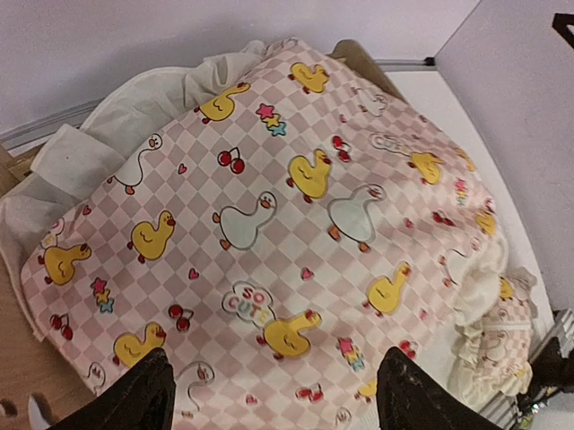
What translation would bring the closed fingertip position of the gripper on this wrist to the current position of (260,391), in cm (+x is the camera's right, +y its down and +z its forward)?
(-1.3, 8.3, 10.9)

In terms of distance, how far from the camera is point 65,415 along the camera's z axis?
16.8 cm

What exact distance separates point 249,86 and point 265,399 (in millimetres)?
257

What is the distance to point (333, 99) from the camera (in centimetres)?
27.3

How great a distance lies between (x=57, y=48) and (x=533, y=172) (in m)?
0.934

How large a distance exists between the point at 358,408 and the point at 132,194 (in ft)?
0.910

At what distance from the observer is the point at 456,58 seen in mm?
630

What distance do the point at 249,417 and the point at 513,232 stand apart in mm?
643

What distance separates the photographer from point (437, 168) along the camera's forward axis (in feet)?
0.884

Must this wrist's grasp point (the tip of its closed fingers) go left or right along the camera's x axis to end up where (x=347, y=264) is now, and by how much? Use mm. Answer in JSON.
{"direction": "right", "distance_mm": 52}

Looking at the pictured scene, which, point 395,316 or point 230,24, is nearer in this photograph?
point 395,316

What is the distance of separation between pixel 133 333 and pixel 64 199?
0.165 m

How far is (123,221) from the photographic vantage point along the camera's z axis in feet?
0.828

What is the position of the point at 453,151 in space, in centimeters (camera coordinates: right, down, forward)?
(19.3, -6.5, 30.0)

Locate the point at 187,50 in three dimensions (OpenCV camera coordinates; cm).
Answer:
(-15.0, -26.3, 44.2)

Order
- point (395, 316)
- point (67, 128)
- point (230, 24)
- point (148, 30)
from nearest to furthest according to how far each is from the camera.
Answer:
point (395, 316)
point (67, 128)
point (148, 30)
point (230, 24)

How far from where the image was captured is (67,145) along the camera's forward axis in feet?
0.849

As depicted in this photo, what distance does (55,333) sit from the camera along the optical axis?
189mm

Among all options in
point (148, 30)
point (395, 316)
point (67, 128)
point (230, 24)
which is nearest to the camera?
point (395, 316)

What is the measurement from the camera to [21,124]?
0.390 meters

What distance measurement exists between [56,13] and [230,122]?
12.17 inches

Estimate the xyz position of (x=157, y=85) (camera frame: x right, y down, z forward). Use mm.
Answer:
(-136, -139, 305)

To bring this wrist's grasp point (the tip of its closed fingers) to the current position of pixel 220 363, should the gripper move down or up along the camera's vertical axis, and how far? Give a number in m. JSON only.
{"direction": "down", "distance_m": 0.060}

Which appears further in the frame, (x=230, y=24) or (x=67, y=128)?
(x=230, y=24)

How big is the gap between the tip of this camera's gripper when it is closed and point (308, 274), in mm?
128

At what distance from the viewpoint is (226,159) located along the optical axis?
0.800 ft

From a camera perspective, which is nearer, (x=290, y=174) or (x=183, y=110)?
(x=290, y=174)
